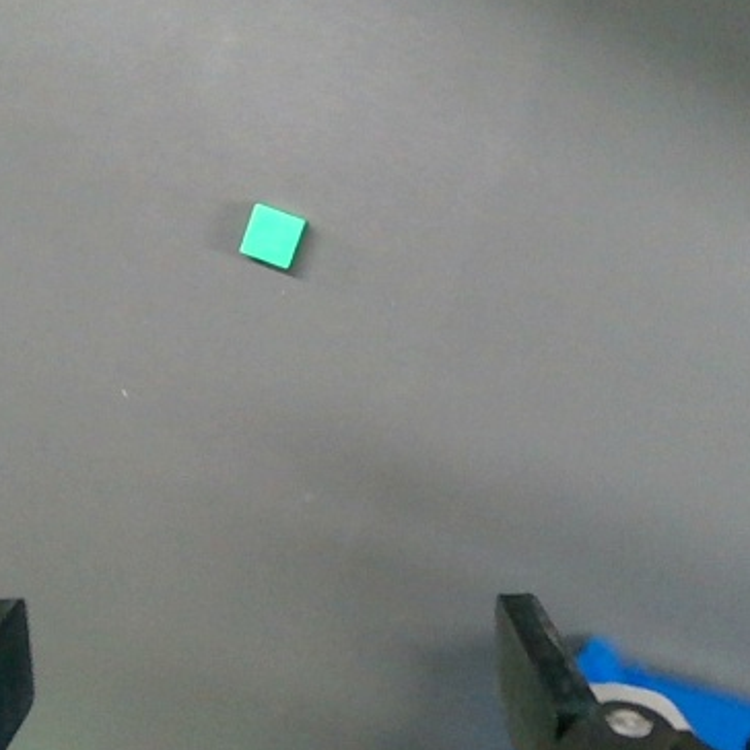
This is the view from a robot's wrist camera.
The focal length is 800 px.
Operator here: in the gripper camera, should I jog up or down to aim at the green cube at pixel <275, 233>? Up.
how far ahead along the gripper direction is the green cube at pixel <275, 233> Approximately 393 mm.
